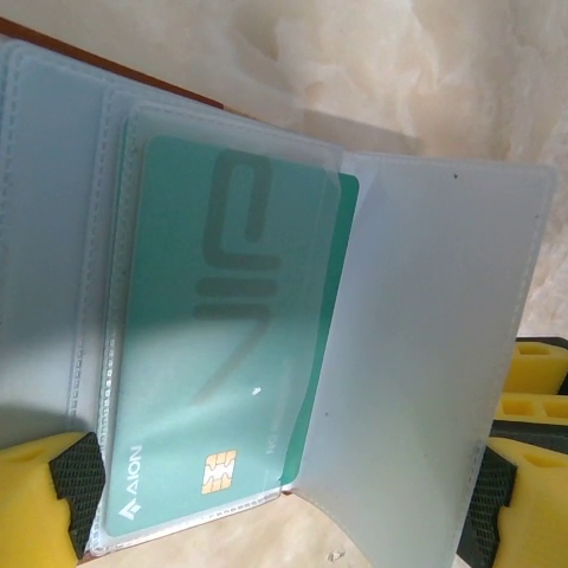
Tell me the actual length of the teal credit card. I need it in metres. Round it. 0.09 m.
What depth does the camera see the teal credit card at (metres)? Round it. 0.10 m.
